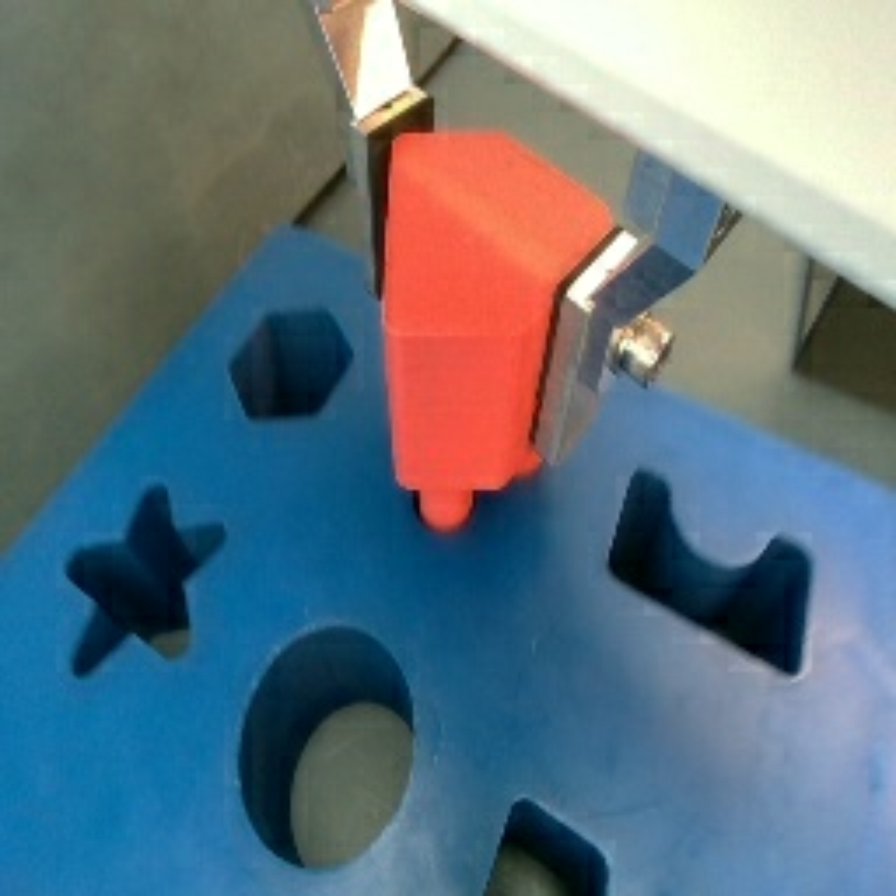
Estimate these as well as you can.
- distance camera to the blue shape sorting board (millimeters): 140
